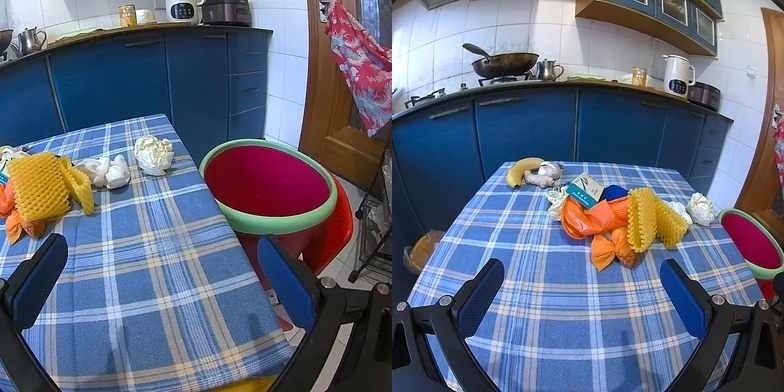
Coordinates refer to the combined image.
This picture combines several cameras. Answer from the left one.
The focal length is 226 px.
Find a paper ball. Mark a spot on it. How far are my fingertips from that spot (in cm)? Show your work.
Where the fingertips would meet: pixel (166, 232), depth ≈ 12.9 cm
Paper ball: pixel (154, 155), depth ≈ 33.1 cm
Forward = object depth - fingertip depth = 33.1 - 12.9 = 20.2 cm
Right of the fingertips ≈ -1.7 cm
Down from the fingertips ≈ -5.9 cm
Distance = sqrt(forward^2 + right^2 + down^2) = sqrt(20.2^2 + (-1.7)^2 + (-5.9)^2) = 21.1 cm
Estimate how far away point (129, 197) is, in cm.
31.1
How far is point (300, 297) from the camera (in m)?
0.06
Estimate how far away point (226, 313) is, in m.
0.16
